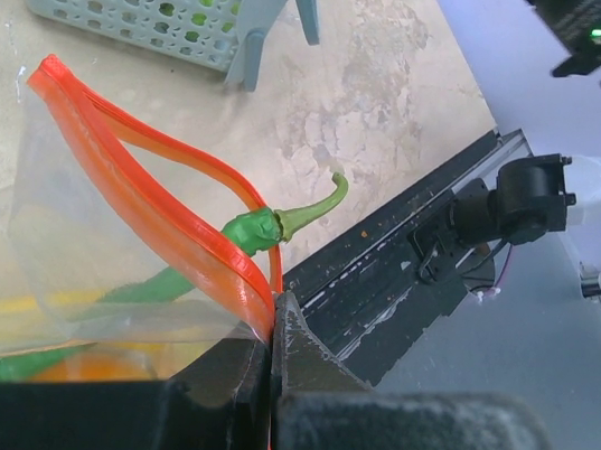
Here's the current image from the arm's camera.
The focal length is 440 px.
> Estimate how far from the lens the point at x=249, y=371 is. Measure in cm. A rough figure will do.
8
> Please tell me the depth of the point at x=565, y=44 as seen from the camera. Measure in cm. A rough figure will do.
28
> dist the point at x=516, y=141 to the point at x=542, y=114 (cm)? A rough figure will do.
6
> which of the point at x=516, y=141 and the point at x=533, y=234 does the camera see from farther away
point at x=516, y=141
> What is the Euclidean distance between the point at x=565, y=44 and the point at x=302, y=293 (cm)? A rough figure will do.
29
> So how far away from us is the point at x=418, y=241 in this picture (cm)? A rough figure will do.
53
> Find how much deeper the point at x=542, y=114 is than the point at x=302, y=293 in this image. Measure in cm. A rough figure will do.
30
